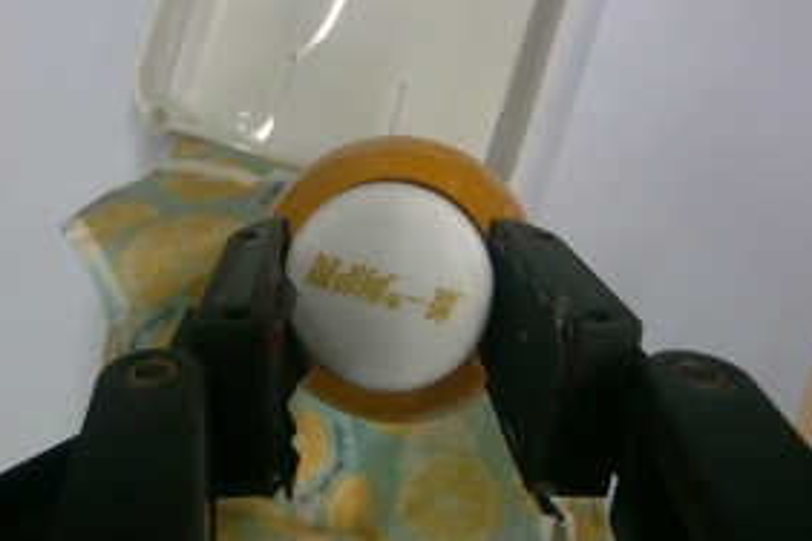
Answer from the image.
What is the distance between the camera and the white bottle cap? 93 mm.
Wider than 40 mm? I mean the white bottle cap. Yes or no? No.
